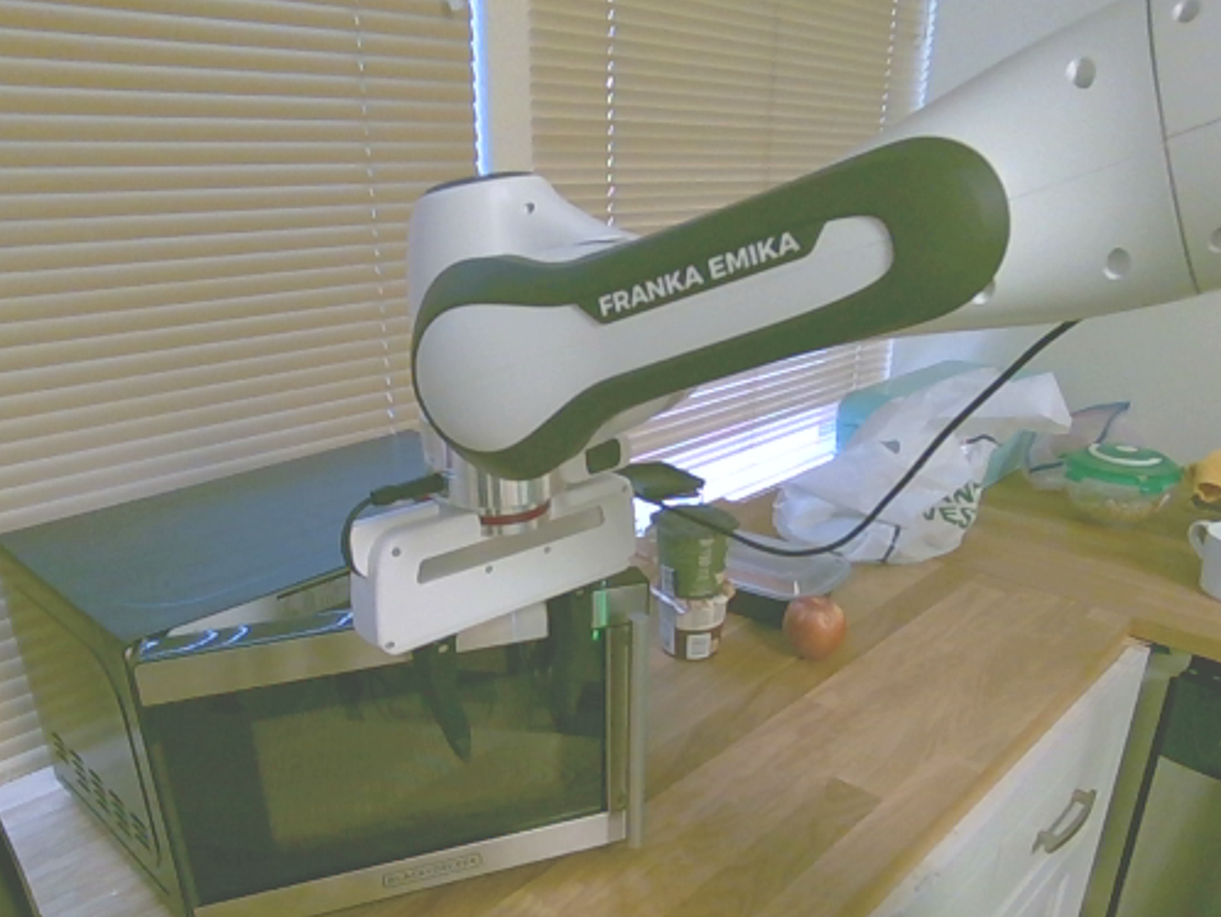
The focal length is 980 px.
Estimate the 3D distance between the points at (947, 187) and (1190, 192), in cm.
7.7
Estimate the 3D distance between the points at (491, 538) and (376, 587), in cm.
8.0
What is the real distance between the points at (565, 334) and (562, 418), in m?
0.04
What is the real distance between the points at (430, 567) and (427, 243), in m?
0.18
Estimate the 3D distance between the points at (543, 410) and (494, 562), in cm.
19.7
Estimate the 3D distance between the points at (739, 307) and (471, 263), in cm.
12.5
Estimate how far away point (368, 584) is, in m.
0.56
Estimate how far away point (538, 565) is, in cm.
62.2
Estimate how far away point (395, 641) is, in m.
0.57
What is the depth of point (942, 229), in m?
0.33
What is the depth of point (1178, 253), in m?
0.34
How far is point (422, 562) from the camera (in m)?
0.57
